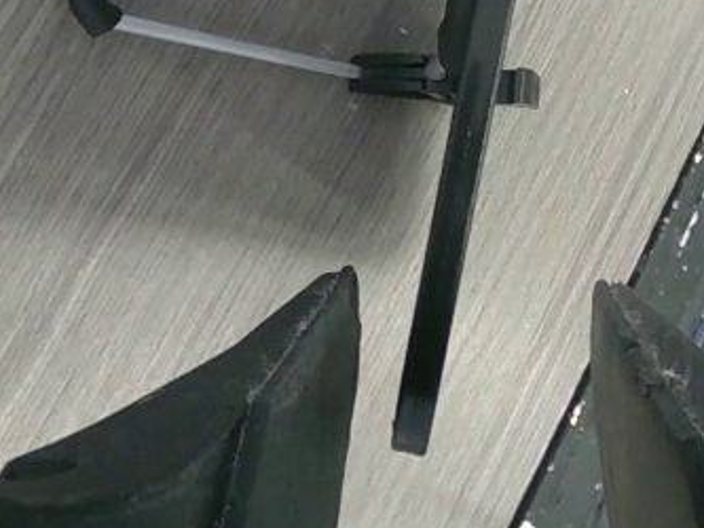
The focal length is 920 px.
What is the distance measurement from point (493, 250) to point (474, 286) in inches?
0.67

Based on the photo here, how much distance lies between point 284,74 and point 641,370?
9.20 inches

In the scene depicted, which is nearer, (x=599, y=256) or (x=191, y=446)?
(x=191, y=446)

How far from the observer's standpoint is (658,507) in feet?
0.280

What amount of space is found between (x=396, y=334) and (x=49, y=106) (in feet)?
0.502

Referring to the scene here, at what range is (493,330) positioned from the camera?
0.387 metres

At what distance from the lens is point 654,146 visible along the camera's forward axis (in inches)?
16.45

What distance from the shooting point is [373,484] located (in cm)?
37.0

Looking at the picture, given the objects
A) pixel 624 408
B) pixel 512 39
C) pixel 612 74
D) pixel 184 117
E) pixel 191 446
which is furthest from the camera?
pixel 612 74

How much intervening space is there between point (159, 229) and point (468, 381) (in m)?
0.150

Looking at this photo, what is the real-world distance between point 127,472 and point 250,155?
9.63 inches

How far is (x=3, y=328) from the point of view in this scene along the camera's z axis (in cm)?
28.5

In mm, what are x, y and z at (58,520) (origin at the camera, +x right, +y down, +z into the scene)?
(-14, 13, 49)

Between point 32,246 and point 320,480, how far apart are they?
0.192 meters

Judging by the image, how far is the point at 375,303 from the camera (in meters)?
0.353

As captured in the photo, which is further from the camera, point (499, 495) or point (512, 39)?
point (499, 495)

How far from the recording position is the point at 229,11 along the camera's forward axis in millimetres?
297

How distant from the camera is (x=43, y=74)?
10.79 inches

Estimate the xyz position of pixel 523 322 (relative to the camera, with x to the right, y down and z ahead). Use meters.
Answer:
(0.076, 0.025, 0.395)

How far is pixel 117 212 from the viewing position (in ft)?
0.964

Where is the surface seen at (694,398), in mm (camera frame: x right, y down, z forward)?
(35, 14, 89)

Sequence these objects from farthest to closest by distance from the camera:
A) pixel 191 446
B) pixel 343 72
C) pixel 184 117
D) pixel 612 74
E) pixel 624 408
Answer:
1. pixel 612 74
2. pixel 343 72
3. pixel 184 117
4. pixel 624 408
5. pixel 191 446

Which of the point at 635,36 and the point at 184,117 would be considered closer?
the point at 184,117
